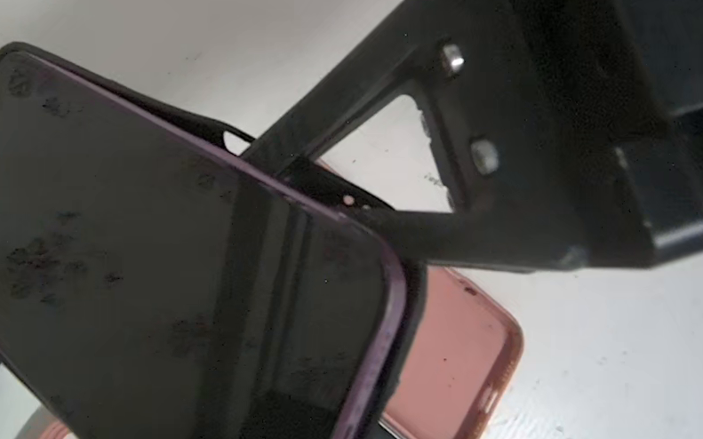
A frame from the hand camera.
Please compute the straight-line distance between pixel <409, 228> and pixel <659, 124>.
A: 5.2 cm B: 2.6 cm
A
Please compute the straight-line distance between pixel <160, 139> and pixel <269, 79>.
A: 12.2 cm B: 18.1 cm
B
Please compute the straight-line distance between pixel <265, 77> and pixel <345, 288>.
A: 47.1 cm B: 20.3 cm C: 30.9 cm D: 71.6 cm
B
